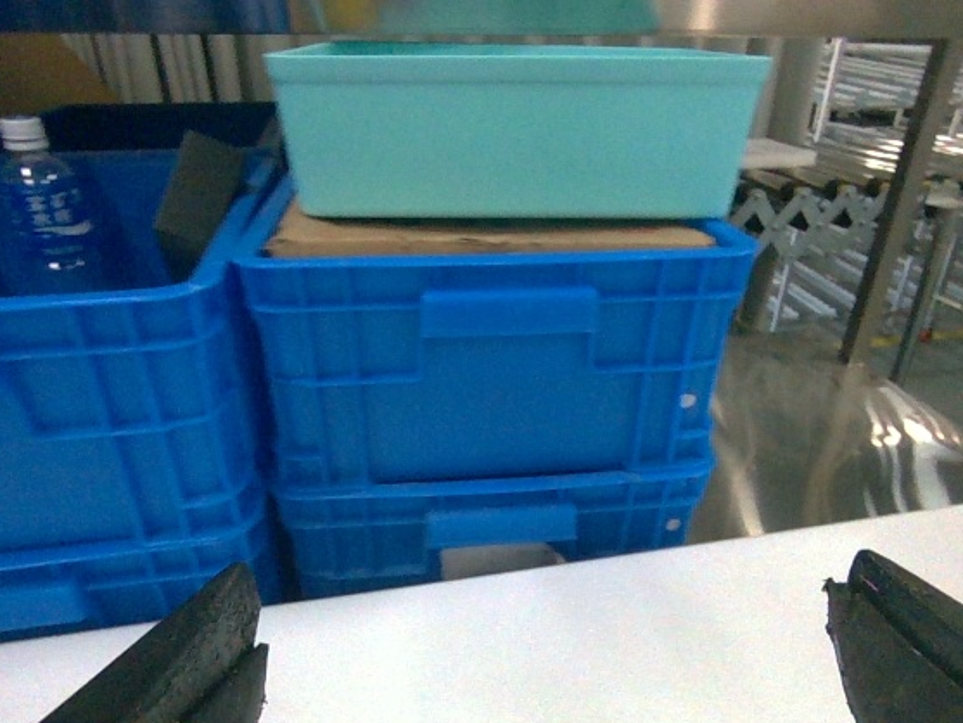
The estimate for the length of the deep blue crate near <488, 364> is 0.29 metres.
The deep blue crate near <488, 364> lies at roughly 0.44 metres from the camera.
